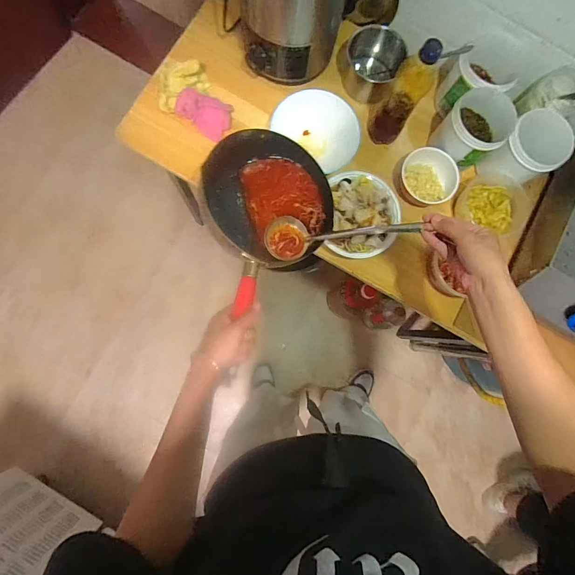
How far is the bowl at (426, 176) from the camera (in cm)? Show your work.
Endpoints: (399, 176), (460, 176)
Real span ~ 12.4 cm
Span in pixels = 460 - 399 = 61 px
Focal length ~ 350 px
Depth = focal length * real span / span in pixels = 350 * 12.4 / 61 = 71.1 cm
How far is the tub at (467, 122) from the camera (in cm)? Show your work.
Endpoints: (504, 93), (453, 159)
Real span ~ 16.4 cm
Span in pixels = sqrt((504 - 453)**2 + (159 - 93)**2) = 83 px
Depth = focal length * real span / span in pixels = 350 * 16.4 / 83 = 69.2 cm
